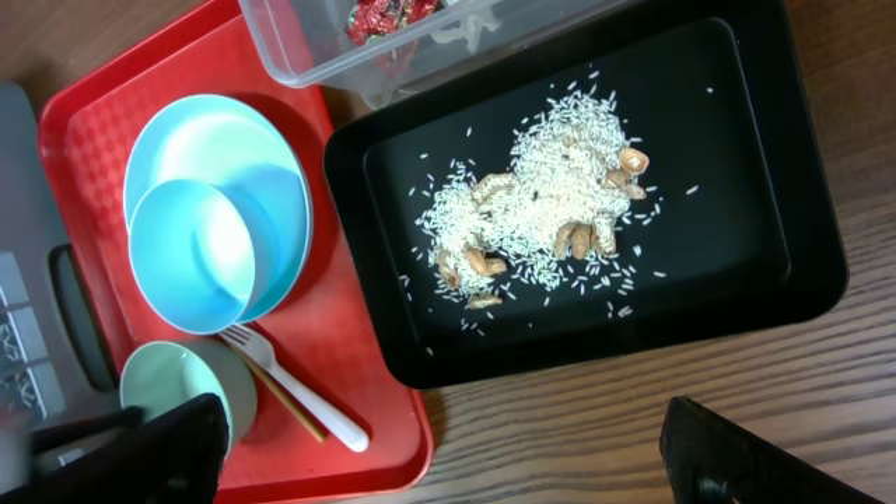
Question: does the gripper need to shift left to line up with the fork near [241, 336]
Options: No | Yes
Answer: Yes

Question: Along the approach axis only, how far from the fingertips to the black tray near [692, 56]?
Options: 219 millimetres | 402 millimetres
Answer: 219 millimetres

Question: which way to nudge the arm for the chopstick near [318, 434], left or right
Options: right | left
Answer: left

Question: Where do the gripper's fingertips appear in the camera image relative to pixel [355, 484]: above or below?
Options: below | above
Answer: above

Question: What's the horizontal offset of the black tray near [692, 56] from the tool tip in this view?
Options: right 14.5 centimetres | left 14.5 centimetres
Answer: right 14.5 centimetres

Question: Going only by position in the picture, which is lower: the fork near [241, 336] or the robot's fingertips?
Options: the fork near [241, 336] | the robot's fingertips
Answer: the robot's fingertips

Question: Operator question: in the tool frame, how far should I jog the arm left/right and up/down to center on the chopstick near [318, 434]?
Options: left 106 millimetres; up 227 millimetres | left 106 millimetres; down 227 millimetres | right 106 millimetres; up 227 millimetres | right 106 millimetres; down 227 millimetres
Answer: left 106 millimetres; down 227 millimetres

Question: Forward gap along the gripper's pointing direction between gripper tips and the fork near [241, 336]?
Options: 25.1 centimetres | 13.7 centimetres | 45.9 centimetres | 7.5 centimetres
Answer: 25.1 centimetres

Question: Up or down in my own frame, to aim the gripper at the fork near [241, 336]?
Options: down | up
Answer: down

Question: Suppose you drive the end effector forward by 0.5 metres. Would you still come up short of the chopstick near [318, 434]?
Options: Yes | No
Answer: No

